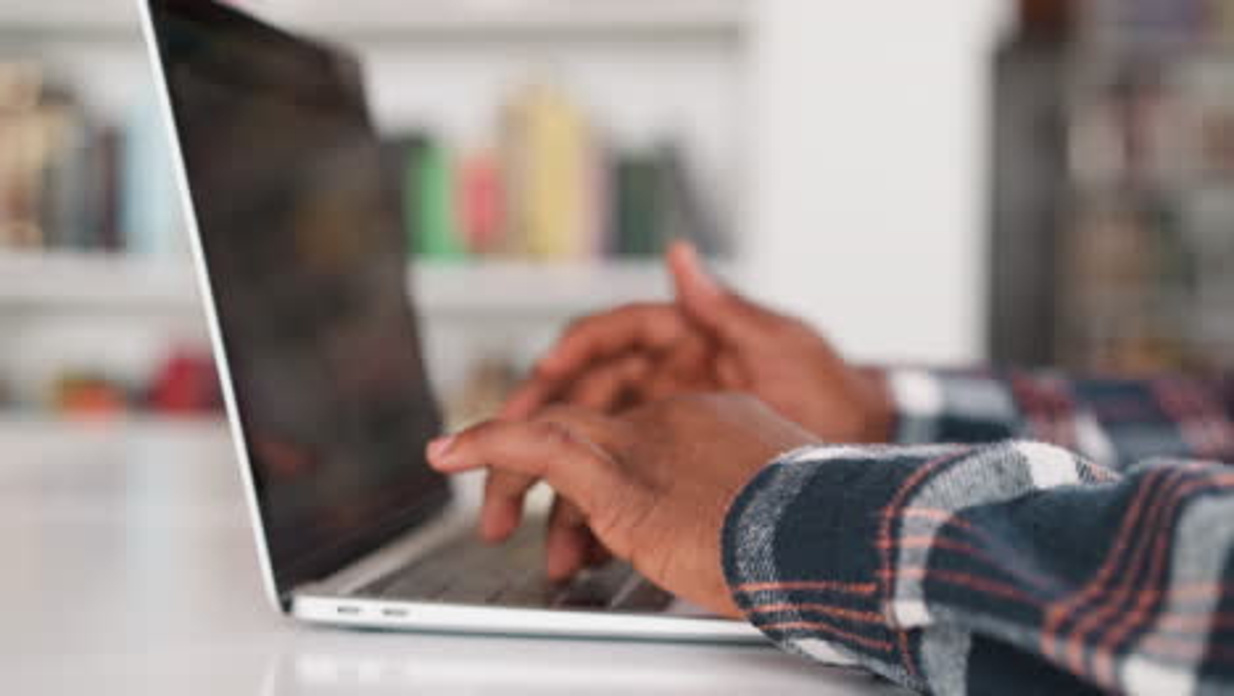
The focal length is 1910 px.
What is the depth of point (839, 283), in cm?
348.9
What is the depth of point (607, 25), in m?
3.447
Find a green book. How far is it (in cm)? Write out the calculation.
Pixel: (431, 201)
Edge pixels: (423, 141), (439, 259)
Size in pixels = √((439 − 423)² + (259 − 141)²) = 119 px
Physical size ≈ 21.0 cm
Distance from the camera = focal length × physical size / size in pixels = 1910 × 21.0 / 119 = 337.1 cm
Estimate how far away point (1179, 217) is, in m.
4.467
